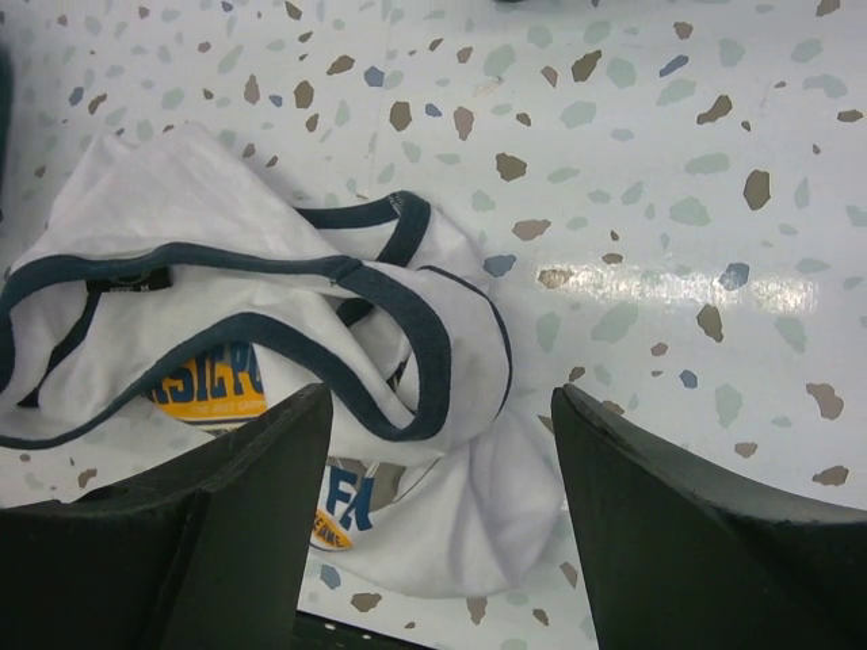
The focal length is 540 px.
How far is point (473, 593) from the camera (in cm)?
25.8
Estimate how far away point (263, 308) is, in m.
0.26
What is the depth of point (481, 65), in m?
0.31
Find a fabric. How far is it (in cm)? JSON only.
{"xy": [396, 312], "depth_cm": 20.7}
